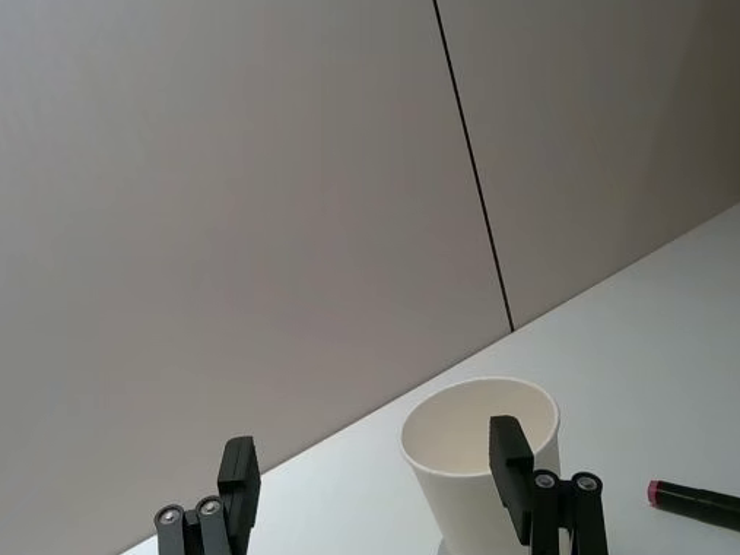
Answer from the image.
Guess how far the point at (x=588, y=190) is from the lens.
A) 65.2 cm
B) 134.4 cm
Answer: A
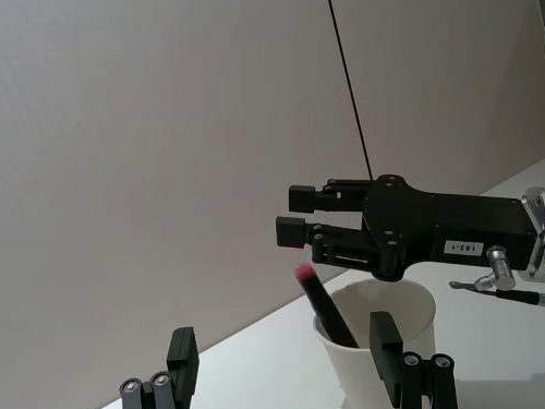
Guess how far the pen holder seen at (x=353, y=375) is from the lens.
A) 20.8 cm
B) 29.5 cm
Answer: B
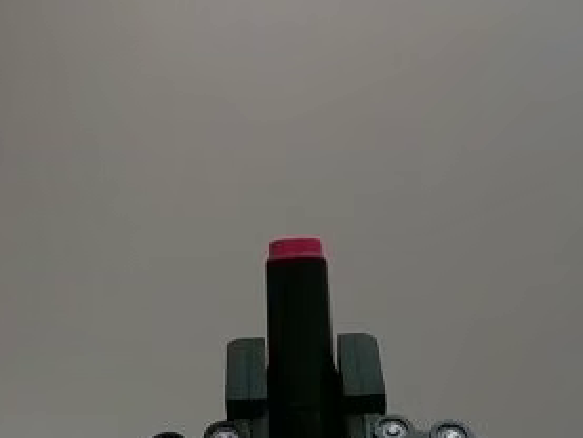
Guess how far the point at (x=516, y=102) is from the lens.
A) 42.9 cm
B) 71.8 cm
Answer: A
